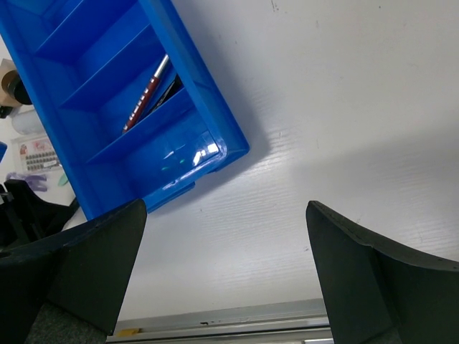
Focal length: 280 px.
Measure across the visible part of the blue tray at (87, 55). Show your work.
Actual size ~ 20.5 cm
Edges: (42, 121), (196, 49)
Size in pixels = sqrt((196 - 42)**2 + (121 - 49)**2) = 170 px
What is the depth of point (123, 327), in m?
0.444
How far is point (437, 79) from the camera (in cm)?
26.6
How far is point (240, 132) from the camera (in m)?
0.336
